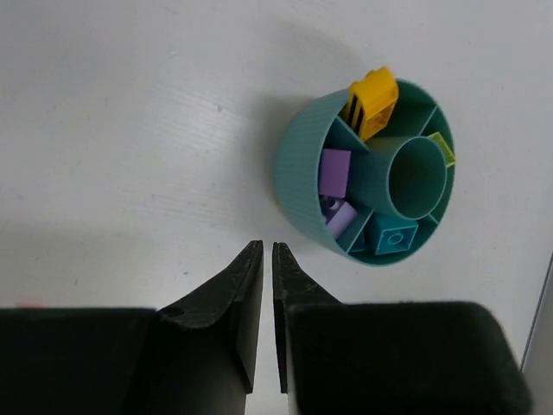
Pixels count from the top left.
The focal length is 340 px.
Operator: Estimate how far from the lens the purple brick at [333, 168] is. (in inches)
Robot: 9.1 in
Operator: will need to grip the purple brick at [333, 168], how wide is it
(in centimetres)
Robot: 2.0 cm
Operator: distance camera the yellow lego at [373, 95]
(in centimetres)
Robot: 22.9 cm
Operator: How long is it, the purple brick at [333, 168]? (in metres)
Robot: 0.032 m
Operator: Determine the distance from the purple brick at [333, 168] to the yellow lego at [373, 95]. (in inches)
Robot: 2.2 in
